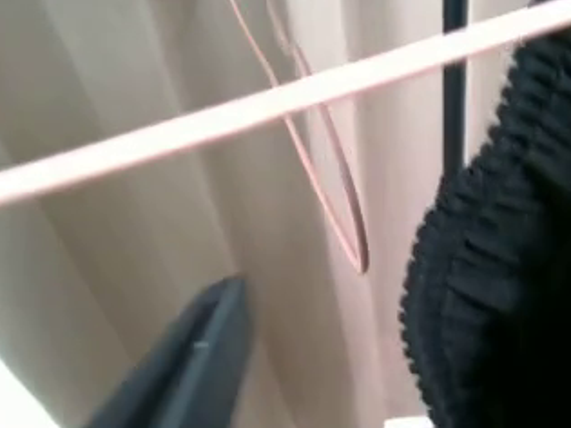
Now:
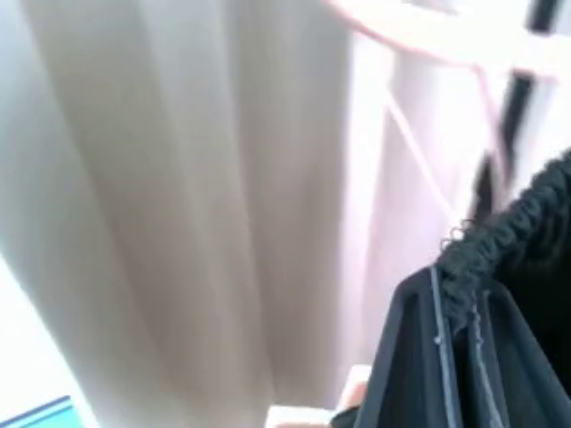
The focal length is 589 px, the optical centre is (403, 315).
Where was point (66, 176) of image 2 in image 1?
[58, 274]
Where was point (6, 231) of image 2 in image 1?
[7, 333]
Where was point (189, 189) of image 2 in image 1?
[177, 268]
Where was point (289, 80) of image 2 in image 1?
[252, 150]
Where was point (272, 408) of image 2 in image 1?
out of view
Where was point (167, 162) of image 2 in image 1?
[151, 246]
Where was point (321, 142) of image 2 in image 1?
[297, 203]
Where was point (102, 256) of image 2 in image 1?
[106, 345]
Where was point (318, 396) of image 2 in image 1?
out of view
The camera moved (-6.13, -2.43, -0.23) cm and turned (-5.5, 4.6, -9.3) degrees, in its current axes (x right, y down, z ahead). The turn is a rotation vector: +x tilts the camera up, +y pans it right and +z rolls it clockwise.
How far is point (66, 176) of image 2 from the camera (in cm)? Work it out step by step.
Match in image 1: (58, 274)
Lens distortion: small
Without the rotation = (58, 274) rotated by (5.5, -4.6, 9.3) degrees = (2, 150)
Parallax in x = 2 - 66 = -64 px
Pixels from centre = 2 - 403 = -401 px
Depth = (focal length × move right - pixels from centre × move ahead) / parallax = (589 × (-6.13) - (-401) × (-0.23)) / (-64) = (-3610.57 - 92.23) / (-64) = -3702.8 / (-64) = 57.9 cm
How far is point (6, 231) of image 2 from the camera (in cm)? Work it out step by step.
Match in image 1: (7, 333)
Lens distortion: small
Without the rotation = (7, 333) rotated by (5.5, -4.6, 9.3) degrees = (-62, 203)
Parallax in x = -62 - 6 = -68 px
Pixels from centre = -62 - 403 = -465 px
Depth = (focal length × move right - pixels from centre × move ahead) / parallax = (589 × (-6.13) - (-465) × (-0.23)) / (-68) = (-3610.57 - 106.95) / (-68) = -3717.52 / (-68) = 54.7 cm
